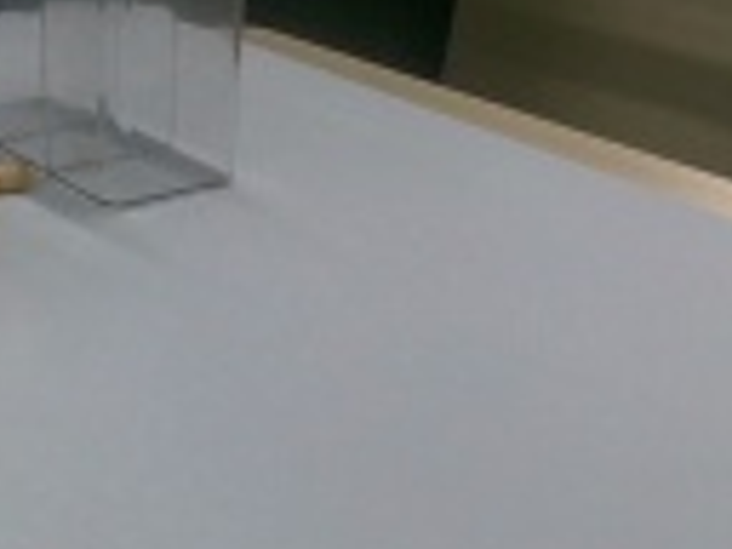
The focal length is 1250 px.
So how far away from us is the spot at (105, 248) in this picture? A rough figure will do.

410 mm

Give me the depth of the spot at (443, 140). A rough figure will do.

545 mm

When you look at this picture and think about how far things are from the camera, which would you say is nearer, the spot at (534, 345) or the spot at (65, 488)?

the spot at (65, 488)

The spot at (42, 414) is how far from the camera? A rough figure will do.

310 mm

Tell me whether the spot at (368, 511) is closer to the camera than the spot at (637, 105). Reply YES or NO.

YES

